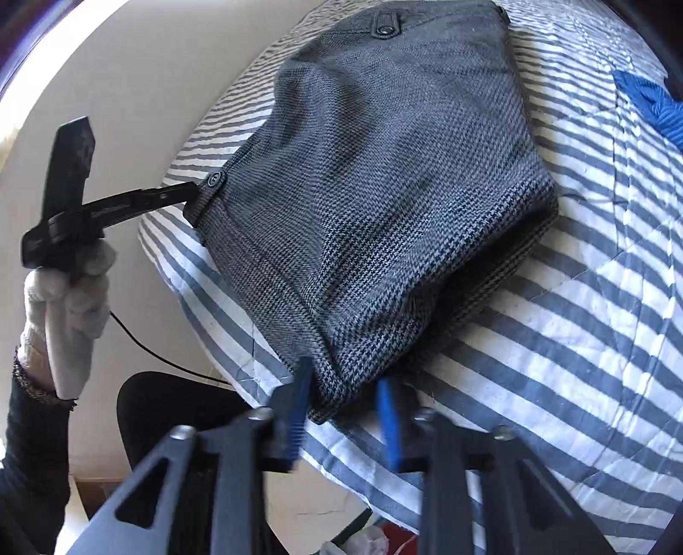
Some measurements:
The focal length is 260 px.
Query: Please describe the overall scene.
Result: A dark grey, textured garment lies on a blue-and-white striped, quilted cover. A black gripper with blue inner pads reaches toward it from the bottom of the view, while a person's gloved hand on the left holds another black device whose tip touches the garment near a button. A piece of blue fabric is also visible at the right edge.
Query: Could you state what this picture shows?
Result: The picture shows a dark grey garment on a striped surface being handled with two black gripping devices, one of which is held by a gloved hand.
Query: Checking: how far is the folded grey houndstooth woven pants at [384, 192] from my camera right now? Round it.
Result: roughly 0.12 m
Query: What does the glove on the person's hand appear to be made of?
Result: The glove appears to be made of a soft, white fabric.
